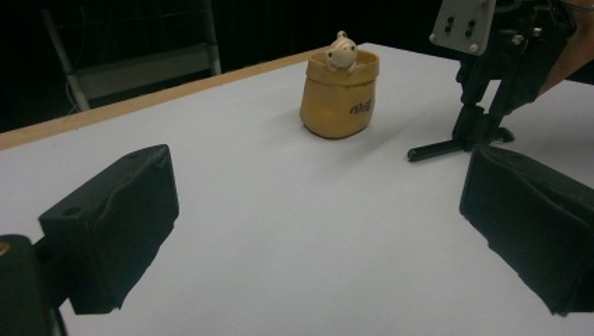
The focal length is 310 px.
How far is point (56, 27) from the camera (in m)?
1.32
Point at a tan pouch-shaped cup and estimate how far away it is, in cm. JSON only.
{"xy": [339, 91], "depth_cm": 30.6}
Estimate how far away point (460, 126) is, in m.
0.32
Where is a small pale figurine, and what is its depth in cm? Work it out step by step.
Pixel: (341, 53)
Edge pixels: (341, 31), (341, 67)
Size in pixels = 67 − 31 = 36 px
True size ≈ 3.5 cm
Depth = focal length × true size ÷ size in pixels = 310 × 3.5 ÷ 36 = 30.1 cm
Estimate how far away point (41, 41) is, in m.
1.41
